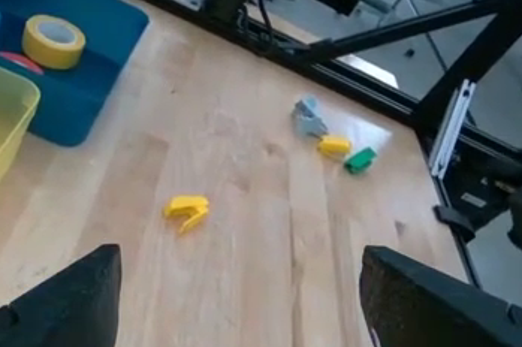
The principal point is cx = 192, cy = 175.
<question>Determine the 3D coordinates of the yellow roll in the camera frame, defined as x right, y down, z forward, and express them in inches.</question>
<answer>(-5.6, -5.5, 19.5)</answer>
